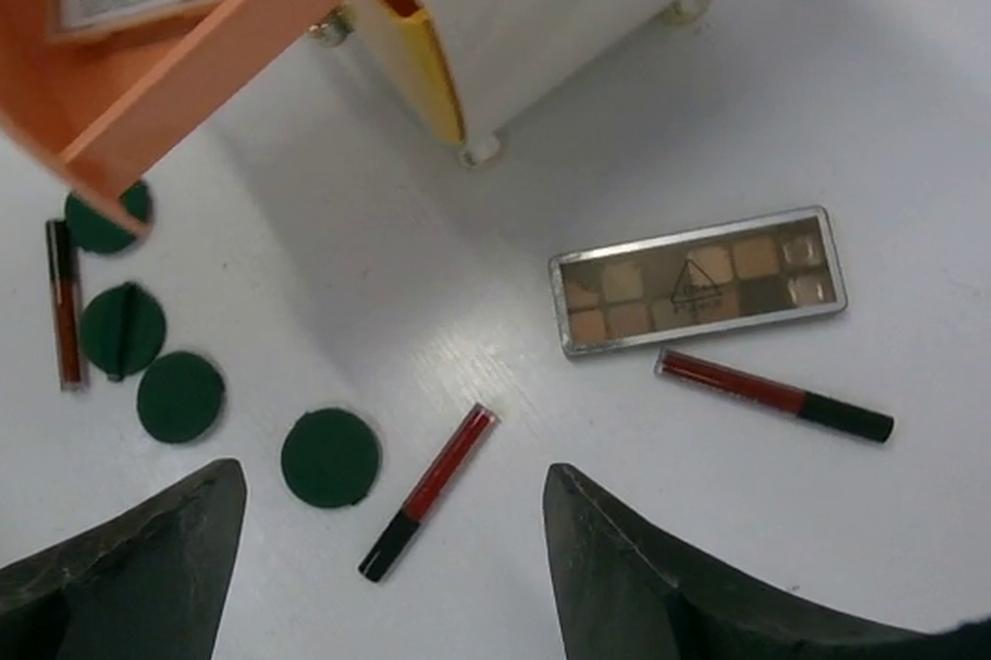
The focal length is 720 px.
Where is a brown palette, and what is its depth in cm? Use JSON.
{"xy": [697, 280], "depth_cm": 34.6}
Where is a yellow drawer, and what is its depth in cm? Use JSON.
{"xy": [431, 79], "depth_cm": 24.1}
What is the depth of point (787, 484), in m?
0.331
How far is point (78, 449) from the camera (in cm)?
41.5
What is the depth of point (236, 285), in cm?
40.6
